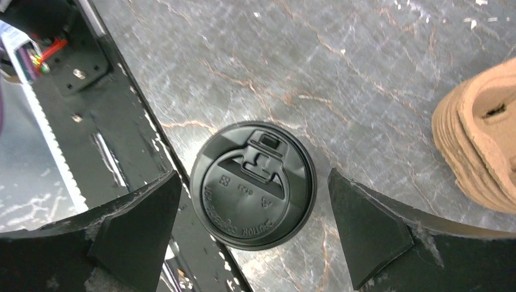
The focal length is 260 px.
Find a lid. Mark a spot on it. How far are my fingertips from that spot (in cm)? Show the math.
Where the fingertips would meet: at (253, 176), depth ~ 15.0 cm
Lid: at (253, 188), depth ~ 17.5 cm
Forward = object depth - fingertip depth = 17.5 - 15.0 = 2.5 cm
Right of the fingertips ~ -0.1 cm
Down from the fingertips ~ 1.1 cm
Total distance = sqrt(forward**2 + right**2 + down**2) = sqrt(2.5**2 + (-0.1)**2 + 1.1**2) = 2.7 cm
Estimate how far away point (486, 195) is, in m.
0.19
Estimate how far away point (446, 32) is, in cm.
26.6
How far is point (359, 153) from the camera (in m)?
0.27
